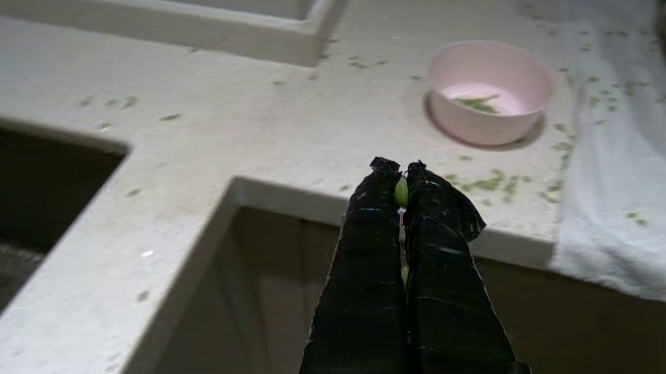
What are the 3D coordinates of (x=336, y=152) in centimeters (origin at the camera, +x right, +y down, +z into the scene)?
(0.4, -3.0, 45.2)

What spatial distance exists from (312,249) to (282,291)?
0.342 feet

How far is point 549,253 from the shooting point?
391mm

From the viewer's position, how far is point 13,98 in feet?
1.624

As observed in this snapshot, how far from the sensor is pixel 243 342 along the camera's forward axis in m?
0.593

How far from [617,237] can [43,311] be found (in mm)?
421

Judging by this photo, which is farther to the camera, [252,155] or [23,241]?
[23,241]

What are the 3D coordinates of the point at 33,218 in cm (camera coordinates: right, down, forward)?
(-33.6, 3.6, 57.3)

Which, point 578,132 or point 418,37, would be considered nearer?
point 578,132

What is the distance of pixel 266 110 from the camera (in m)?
0.490

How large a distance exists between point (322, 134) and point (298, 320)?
267 mm

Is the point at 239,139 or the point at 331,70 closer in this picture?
the point at 239,139

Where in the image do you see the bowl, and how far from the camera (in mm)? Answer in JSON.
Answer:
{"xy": [489, 90], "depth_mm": 513}

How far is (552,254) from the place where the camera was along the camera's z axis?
15.39 inches

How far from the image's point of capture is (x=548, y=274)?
0.420 meters

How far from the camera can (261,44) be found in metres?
0.538

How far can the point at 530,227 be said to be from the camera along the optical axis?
1.292ft

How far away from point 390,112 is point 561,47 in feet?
0.794
